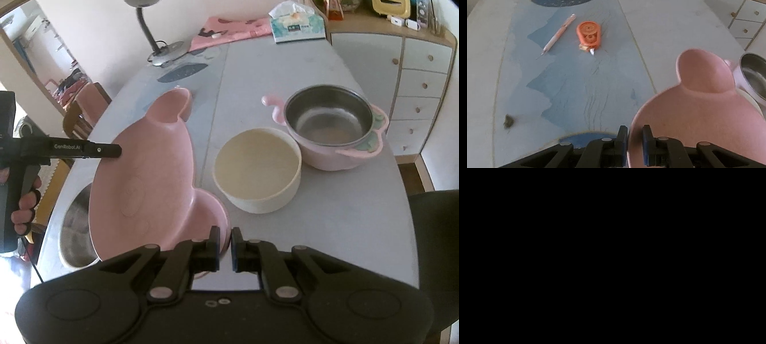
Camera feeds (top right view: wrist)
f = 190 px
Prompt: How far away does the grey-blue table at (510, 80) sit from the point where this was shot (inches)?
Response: 11.5 in

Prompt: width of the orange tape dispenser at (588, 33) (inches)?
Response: 1.8 in

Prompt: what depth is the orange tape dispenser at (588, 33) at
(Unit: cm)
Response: 37.1 cm

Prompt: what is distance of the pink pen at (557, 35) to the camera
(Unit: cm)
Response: 36.5 cm

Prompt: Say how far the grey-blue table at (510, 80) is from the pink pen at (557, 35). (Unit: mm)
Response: 138 mm

